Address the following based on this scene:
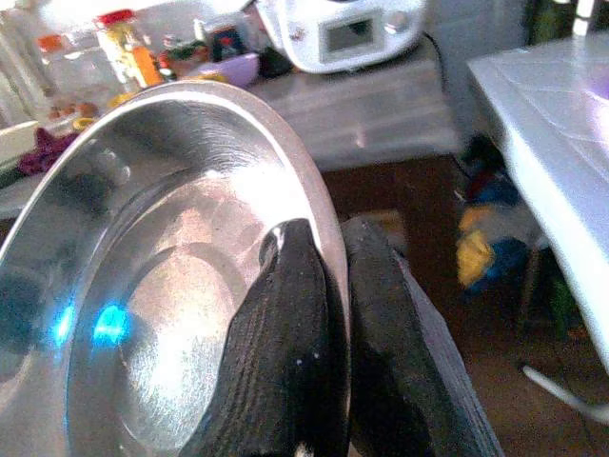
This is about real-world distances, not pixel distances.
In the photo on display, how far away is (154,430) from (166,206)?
8.4 cm

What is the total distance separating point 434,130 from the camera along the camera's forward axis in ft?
1.323

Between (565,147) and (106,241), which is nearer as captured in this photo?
(106,241)

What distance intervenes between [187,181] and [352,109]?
43.8 centimetres

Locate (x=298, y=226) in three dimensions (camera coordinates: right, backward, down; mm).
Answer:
(-1, -85, 0)

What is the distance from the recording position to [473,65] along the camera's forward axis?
0.595m

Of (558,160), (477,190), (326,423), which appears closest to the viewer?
(326,423)

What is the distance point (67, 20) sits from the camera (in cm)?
108.1

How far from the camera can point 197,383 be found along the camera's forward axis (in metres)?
0.130

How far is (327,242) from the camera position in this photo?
7.7 cm

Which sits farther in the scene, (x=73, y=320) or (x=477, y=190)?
(x=477, y=190)

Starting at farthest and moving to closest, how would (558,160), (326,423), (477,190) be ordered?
(477,190)
(558,160)
(326,423)

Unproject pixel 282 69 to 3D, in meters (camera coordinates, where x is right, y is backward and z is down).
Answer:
(-0.053, -0.918, -0.369)

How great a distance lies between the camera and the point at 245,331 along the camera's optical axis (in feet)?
0.210

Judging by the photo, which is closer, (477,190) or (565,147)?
(565,147)

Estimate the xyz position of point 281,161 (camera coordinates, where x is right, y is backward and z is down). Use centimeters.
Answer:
(-0.6, -9.5, -1.5)

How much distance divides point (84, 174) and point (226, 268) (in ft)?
0.224

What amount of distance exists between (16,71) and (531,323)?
1632mm

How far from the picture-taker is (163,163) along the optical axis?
149 millimetres

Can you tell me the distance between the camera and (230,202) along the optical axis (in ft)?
0.462

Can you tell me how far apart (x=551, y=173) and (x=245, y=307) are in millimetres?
291

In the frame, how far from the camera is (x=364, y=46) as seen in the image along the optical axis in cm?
69.9

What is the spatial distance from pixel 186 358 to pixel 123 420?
0.127ft
